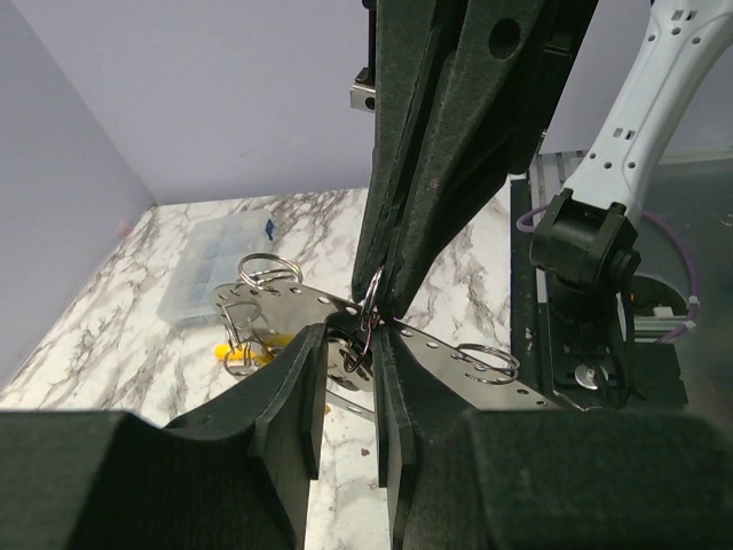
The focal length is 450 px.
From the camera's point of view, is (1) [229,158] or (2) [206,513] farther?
(1) [229,158]

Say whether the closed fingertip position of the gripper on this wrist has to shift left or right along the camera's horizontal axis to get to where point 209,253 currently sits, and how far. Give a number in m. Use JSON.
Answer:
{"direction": "left", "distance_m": 0.240}

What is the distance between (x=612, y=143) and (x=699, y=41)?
0.10 metres

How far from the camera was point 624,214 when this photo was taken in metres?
0.38

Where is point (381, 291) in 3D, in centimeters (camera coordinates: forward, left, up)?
(13.7, -0.4, -0.3)

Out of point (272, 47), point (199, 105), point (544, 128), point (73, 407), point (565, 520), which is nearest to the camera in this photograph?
point (565, 520)

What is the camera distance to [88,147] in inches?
31.54

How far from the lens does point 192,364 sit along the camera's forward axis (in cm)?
58.9

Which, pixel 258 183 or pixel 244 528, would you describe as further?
pixel 258 183

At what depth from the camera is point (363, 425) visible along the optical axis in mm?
472

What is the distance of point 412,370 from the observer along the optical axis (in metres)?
0.10

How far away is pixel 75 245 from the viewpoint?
2.535 ft

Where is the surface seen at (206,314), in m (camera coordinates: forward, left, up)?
(0.602, 0.220, -0.046)

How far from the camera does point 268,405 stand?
8.4 centimetres

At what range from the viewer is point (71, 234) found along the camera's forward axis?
768 mm

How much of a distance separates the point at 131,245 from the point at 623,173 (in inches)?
31.74

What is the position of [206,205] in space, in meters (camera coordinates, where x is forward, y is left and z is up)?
(0.867, 0.317, 0.145)

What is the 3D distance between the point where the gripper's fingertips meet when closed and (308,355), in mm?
33

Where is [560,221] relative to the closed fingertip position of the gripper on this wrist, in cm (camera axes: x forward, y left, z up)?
(25.6, -17.9, 7.2)

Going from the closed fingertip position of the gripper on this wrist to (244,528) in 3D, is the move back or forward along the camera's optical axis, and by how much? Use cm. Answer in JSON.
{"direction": "back", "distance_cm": 8.3}

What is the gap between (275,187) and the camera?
0.85 m

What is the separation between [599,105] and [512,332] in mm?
376

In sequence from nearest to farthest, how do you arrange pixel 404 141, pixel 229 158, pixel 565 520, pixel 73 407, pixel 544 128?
pixel 565 520 → pixel 404 141 → pixel 544 128 → pixel 73 407 → pixel 229 158

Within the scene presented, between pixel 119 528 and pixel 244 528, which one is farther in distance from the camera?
pixel 244 528

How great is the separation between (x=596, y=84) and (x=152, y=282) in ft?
2.42

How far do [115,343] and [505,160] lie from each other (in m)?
0.66

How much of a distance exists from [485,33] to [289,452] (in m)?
0.11
